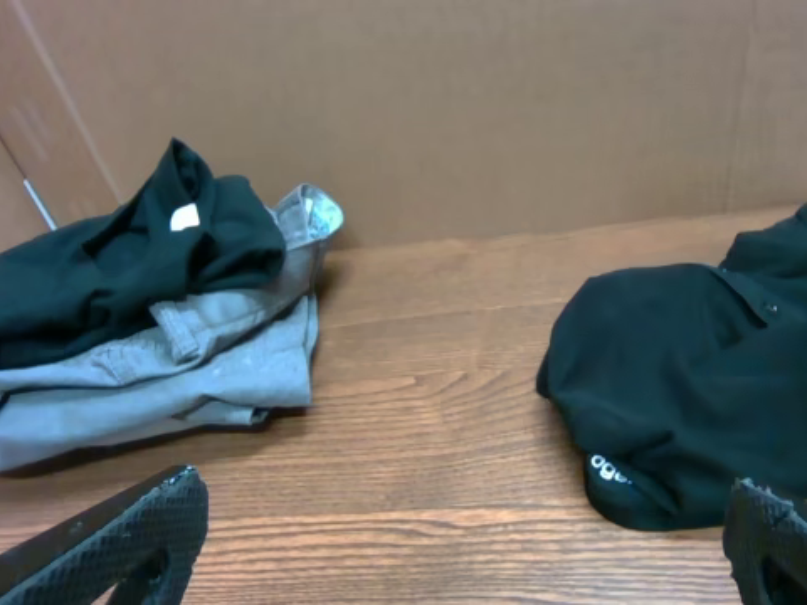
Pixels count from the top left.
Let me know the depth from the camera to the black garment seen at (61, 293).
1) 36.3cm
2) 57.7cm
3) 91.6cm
1
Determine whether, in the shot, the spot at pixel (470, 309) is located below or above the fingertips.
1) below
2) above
2
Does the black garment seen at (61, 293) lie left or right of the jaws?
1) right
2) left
2
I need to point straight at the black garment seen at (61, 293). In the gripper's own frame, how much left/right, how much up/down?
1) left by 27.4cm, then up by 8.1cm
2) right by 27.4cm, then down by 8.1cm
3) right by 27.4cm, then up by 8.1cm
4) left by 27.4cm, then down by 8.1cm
4
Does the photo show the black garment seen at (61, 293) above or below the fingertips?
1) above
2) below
1
